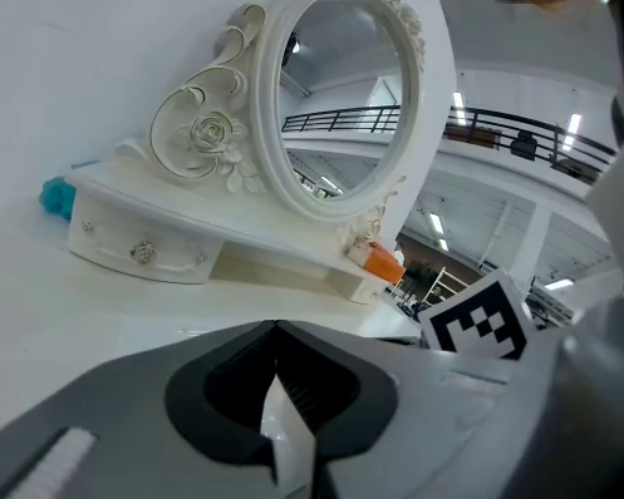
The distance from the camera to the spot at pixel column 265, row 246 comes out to 24.1 centimetres.
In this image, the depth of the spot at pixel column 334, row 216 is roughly 46.4 centimetres.
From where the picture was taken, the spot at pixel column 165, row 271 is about 17.2 centimetres away.
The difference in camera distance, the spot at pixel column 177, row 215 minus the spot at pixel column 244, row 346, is 7.0 centimetres.
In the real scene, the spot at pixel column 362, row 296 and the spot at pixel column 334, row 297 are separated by 9.8 centimetres, point to point.
